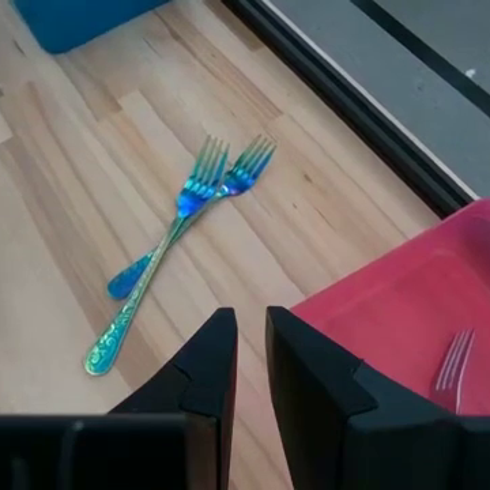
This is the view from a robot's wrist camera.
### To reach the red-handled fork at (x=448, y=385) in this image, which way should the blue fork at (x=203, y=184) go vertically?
Down

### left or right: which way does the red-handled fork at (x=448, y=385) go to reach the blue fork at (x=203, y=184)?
Left

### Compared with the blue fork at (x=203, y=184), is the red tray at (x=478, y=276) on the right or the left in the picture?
Right

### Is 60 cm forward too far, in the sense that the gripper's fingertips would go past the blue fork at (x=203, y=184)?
Yes

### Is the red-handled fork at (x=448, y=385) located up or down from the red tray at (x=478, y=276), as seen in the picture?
Down

